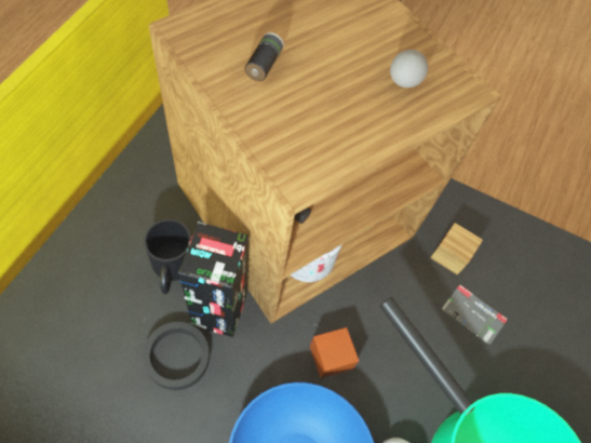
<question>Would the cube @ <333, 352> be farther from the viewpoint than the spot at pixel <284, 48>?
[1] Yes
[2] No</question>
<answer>1</answer>
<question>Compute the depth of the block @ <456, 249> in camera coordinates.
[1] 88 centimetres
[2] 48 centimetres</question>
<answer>1</answer>
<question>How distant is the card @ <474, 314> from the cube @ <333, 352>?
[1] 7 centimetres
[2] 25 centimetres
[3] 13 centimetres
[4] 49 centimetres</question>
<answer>2</answer>
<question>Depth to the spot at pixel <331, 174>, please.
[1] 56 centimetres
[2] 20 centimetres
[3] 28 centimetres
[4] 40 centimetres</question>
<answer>1</answer>
